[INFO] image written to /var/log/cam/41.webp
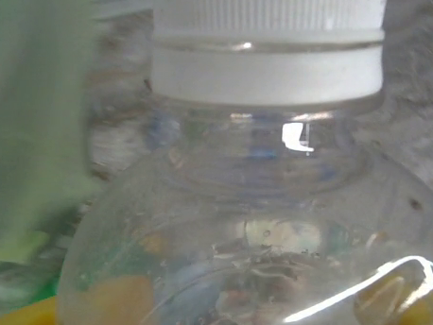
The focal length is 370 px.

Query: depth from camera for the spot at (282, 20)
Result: About 0.092 m
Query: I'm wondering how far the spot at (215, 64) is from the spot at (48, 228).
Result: About 0.312 m
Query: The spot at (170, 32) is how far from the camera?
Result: About 0.095 m
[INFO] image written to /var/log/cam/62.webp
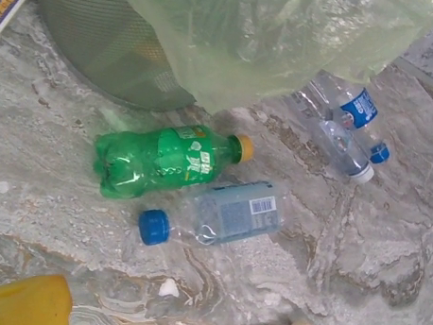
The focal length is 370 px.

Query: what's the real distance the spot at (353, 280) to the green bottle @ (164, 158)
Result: About 0.342 m
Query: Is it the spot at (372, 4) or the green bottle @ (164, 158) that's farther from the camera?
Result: The green bottle @ (164, 158)
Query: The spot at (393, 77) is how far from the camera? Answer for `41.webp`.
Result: About 0.497 m
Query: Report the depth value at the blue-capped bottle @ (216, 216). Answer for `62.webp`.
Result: About 0.358 m
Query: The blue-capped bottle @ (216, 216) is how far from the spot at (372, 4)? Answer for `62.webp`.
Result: About 0.253 m
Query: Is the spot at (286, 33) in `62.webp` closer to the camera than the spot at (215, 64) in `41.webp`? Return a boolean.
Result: False
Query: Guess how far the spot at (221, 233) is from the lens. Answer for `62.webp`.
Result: About 0.359 m
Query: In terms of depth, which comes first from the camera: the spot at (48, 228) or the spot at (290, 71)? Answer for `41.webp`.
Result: The spot at (290, 71)
